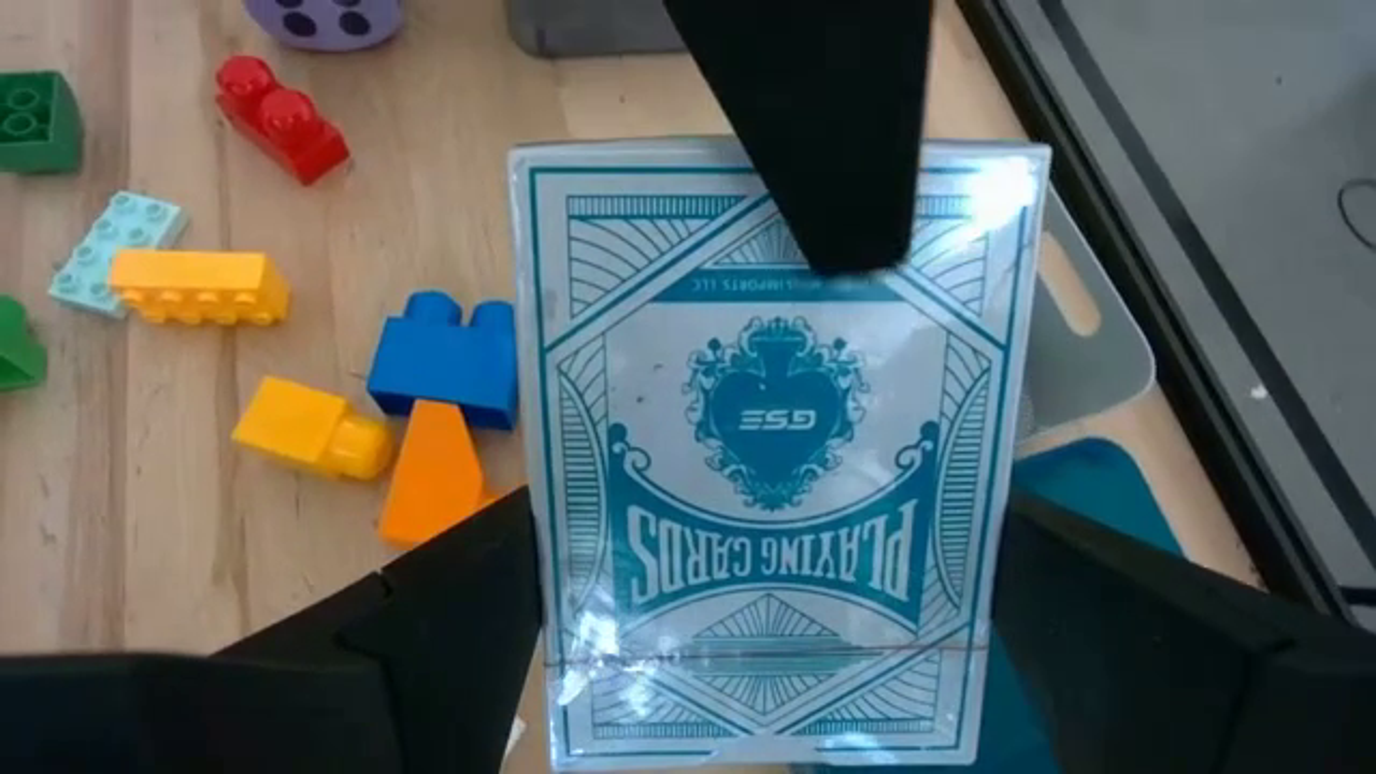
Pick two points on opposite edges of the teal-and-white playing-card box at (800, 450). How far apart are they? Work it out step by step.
Actual size ~ 6.2 cm
Edge pixels: (528, 455), (1012, 447)
Size in pixels = sqrt((1012 - 528)**2 + (455 - 447)**2) = 484 px
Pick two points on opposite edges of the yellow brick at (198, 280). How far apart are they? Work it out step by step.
Actual size ~ 3.5 cm
Edge pixels: (198, 252), (198, 323)
Size in pixels = 323 - 252 = 71 px
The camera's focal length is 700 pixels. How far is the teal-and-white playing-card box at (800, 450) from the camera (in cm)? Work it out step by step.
Depth = focal length * actual size / size in pixels = 700 * 6.2 / 484 = 9.0 cm
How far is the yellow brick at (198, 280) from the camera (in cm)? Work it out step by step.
Depth = focal length * actual size / size in pixels = 700 * 3.5 / 71 = 34.5 cm
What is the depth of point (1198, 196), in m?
1.655
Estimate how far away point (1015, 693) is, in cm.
31.7
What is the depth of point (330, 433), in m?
0.299
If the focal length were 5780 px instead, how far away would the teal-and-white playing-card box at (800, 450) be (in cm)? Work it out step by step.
Depth = focal length * actual size / size in pixels = 5780 * 6.2 / 484 = 74.0 cm
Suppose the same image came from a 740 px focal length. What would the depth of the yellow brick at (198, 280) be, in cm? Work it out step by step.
Depth = focal length * actual size / size in pixels = 740 * 3.5 / 71 = 36.5 cm
